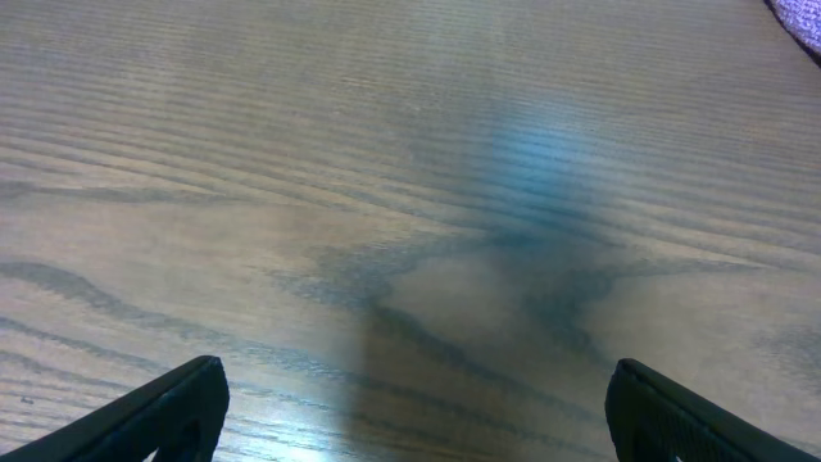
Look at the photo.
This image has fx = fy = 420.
**Question:** which direction should the robot hand go, and how much, to face the purple cloth at (799, 27) straight on
No need to be exact. Don't use digits.
**Answer:** twenty-two centimetres to the right / seven centimetres up

**Question:** 9 centimetres forward along the gripper axis — would that still leave it short of the purple cloth at (799, 27)? Answer yes or no.
**Answer:** yes

